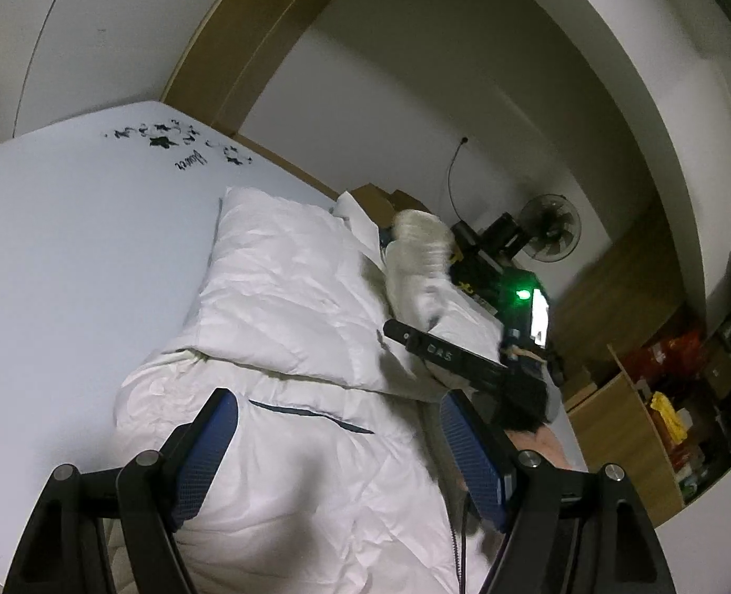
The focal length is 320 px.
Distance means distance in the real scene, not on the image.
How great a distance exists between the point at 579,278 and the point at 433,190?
1.45 meters

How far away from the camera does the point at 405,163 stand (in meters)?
1.77

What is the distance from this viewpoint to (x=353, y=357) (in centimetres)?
32.6

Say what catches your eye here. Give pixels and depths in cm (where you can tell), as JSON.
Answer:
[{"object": "jacket", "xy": [293, 321], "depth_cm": 30.1}, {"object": "bed", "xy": [56, 247]}]

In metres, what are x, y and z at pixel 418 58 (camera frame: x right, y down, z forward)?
(0.318, -1.292, 1.407)

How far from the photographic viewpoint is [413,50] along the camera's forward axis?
138.0 centimetres

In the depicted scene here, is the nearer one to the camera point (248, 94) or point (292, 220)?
point (292, 220)

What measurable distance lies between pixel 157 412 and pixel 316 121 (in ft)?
5.87

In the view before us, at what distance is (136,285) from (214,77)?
955mm

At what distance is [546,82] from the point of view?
142.8cm

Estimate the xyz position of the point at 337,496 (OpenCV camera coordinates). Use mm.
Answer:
(-17, 142, 201)

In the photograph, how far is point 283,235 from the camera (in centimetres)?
39.9

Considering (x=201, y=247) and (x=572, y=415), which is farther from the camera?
(x=572, y=415)

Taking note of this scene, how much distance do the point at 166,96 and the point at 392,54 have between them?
128.0cm

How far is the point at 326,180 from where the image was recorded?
1.81 meters

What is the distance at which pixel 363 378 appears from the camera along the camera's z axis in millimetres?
311

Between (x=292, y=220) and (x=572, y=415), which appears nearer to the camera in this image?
(x=292, y=220)

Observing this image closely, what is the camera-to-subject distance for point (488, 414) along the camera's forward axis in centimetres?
27.3
